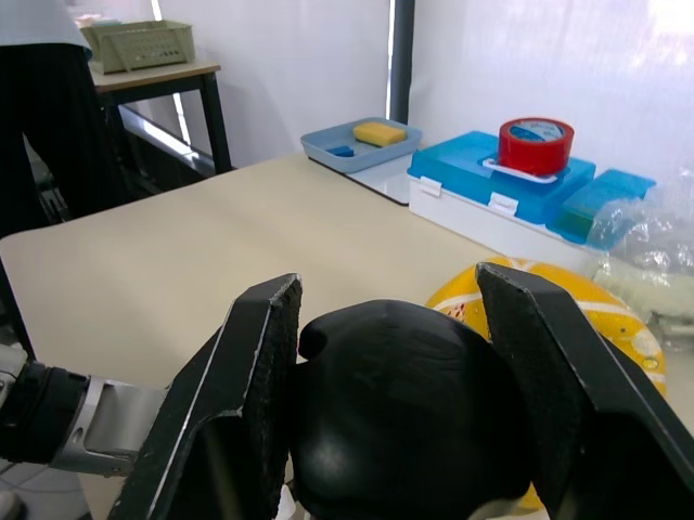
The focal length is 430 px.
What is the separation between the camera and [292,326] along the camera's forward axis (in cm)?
8.6

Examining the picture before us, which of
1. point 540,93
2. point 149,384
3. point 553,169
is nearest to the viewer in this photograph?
point 149,384

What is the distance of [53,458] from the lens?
0.881ft

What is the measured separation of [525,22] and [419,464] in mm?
944

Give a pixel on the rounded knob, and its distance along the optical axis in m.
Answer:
[401,412], 0.066 m

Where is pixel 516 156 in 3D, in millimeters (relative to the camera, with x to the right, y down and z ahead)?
(238, -140, 592)

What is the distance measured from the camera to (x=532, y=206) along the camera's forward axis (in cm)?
53.5

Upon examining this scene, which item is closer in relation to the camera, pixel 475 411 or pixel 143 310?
pixel 475 411

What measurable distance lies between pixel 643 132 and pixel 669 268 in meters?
0.435

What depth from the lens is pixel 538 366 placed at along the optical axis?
2.69 inches

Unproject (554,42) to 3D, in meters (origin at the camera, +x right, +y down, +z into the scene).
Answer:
(0.387, -0.397, 0.779)

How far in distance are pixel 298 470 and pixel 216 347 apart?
0.024 m

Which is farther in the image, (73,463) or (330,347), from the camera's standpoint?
(73,463)

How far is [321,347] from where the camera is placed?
8.0 centimetres

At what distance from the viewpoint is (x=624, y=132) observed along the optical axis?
745mm

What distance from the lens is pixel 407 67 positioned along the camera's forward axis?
1.038 meters

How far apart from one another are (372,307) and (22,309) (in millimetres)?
607

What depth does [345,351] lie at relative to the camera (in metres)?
0.075
